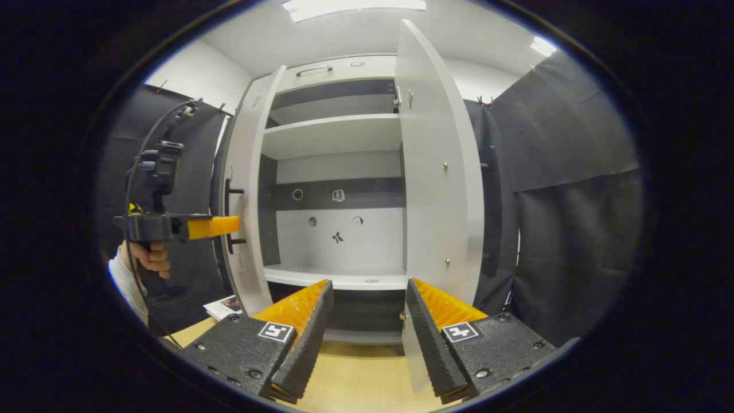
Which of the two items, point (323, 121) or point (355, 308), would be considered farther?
point (355, 308)

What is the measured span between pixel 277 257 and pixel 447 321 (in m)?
0.694

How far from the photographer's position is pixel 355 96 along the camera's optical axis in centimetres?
47.9

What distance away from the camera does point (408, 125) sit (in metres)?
0.299

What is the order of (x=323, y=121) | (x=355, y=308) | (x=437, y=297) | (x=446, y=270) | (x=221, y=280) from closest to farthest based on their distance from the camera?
(x=437, y=297), (x=446, y=270), (x=323, y=121), (x=355, y=308), (x=221, y=280)

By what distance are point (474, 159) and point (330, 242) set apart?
603 millimetres

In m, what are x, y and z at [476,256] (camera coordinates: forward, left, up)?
(0.115, -0.080, -0.038)

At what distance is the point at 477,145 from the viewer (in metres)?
0.897

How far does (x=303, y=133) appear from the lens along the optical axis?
0.442 meters

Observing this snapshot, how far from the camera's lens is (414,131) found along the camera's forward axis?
0.263m

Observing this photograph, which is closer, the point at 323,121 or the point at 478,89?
the point at 323,121

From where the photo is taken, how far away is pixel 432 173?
197mm

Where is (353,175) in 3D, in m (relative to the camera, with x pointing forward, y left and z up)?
(0.636, 0.052, 0.140)

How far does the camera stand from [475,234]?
0.115 m

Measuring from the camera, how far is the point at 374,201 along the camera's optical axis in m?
0.631

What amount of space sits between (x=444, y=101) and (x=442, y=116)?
1.8 centimetres

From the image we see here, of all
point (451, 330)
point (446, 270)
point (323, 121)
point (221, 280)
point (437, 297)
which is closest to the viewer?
point (451, 330)

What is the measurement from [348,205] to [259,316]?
0.570 m

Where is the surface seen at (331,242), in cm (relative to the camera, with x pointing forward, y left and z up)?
(64.8, 13.5, -13.0)

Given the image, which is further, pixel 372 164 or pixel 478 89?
pixel 478 89

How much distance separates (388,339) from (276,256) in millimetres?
522

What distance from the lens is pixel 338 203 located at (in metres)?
0.643

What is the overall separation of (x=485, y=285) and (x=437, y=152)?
117.2 centimetres
